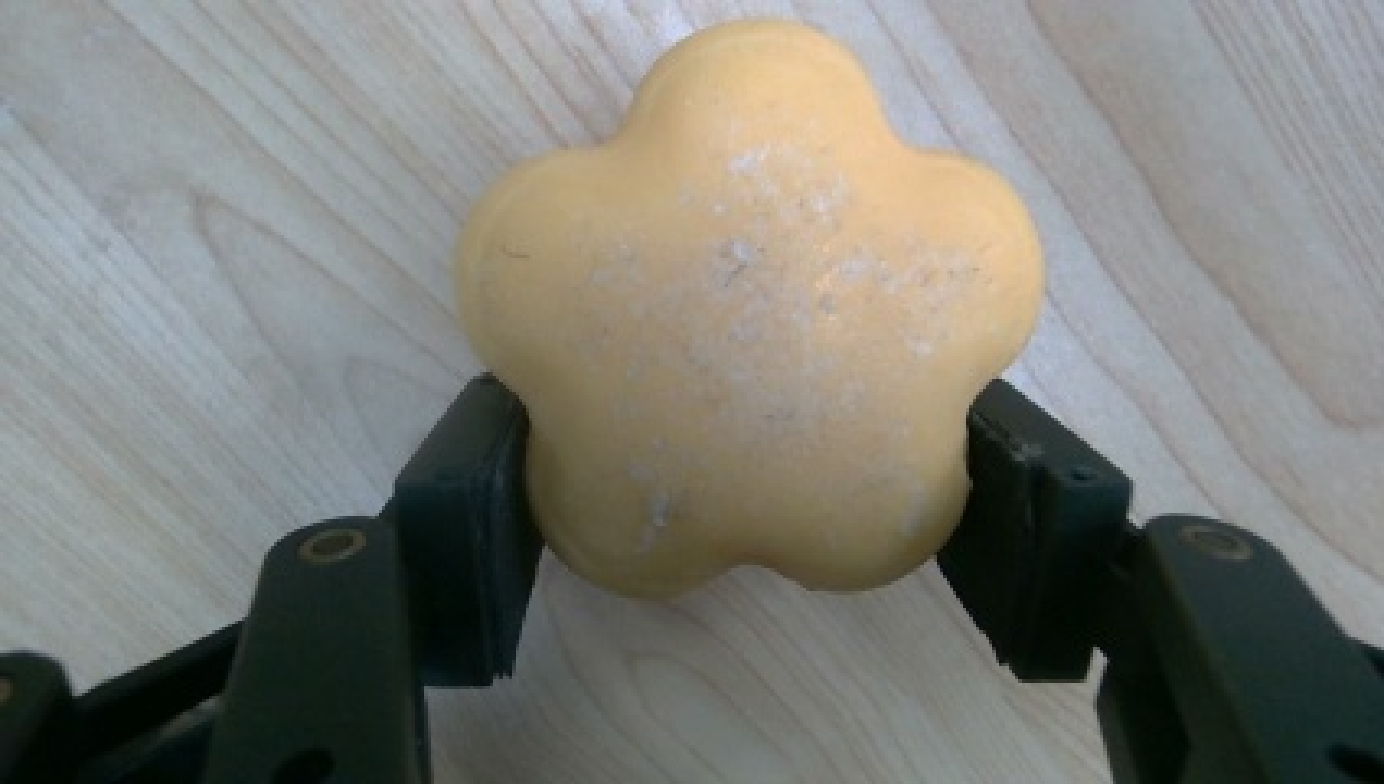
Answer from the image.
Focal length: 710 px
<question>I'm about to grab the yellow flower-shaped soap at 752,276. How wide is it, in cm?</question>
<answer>6.2 cm</answer>
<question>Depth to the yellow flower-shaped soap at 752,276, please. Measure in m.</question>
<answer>0.071 m</answer>
